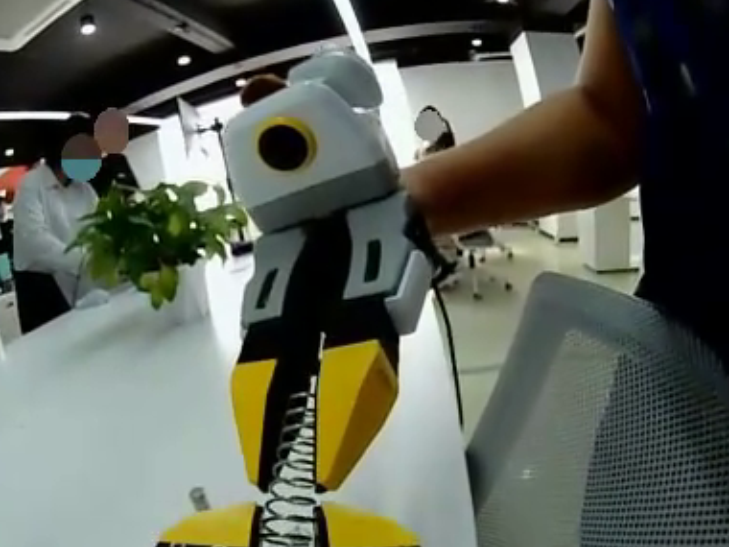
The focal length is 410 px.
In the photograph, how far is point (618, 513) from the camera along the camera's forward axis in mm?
159

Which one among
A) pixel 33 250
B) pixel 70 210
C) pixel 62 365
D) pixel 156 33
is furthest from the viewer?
pixel 156 33

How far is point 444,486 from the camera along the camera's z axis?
0.949 feet

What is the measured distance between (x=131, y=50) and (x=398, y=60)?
3200 millimetres

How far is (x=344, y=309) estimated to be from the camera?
157mm

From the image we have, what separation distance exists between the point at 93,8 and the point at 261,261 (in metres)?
3.862

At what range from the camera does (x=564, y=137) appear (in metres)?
0.279

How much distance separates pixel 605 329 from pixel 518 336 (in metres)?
0.087

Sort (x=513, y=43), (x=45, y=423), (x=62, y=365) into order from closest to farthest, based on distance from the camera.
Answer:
(x=45, y=423) < (x=62, y=365) < (x=513, y=43)

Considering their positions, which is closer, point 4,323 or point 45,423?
point 45,423

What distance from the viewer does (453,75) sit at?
4.680 m

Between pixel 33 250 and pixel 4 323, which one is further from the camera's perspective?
pixel 4 323

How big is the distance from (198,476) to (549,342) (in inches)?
12.93

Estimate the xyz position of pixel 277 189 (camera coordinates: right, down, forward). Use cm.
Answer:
(-4.2, -4.3, 19.6)

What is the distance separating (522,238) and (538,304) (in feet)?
15.561

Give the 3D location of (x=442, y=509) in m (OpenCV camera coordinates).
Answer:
(0.065, 0.173, 0.264)

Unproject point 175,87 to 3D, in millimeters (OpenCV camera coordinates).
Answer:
(-2278, -2450, 4375)

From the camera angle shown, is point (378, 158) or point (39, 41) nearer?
point (378, 158)

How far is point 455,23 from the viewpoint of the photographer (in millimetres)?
3905

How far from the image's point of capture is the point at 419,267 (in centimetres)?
17.1

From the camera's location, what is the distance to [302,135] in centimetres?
17.8

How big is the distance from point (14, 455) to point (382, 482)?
47.7 centimetres

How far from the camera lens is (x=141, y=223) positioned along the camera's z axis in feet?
2.284
